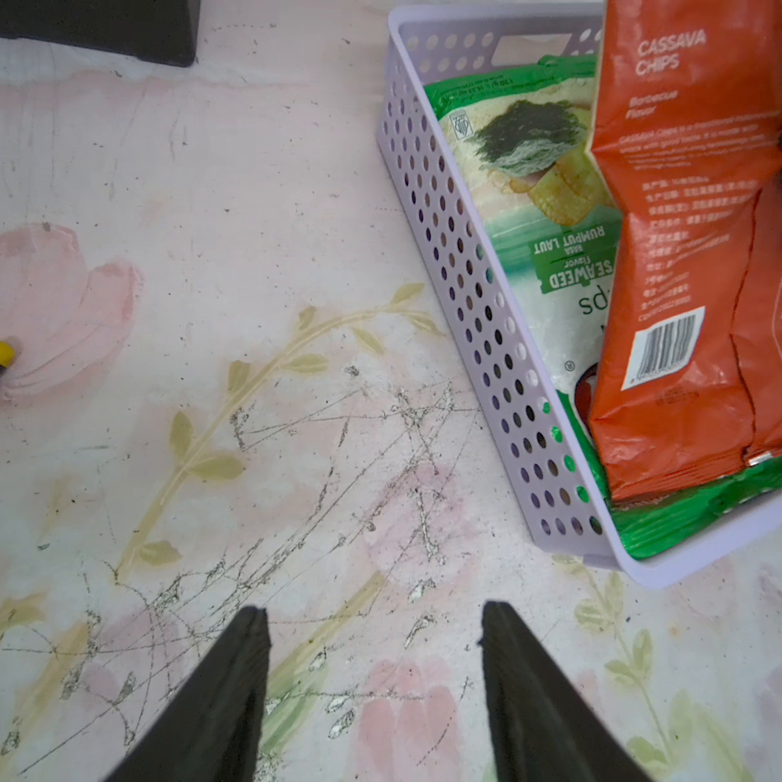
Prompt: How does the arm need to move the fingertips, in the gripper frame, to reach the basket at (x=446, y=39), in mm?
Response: 49 mm to the right, 148 mm up, 311 mm forward.

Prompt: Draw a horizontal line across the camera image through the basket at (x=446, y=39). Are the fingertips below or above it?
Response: Below.

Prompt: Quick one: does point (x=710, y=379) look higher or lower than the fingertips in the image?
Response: Higher.

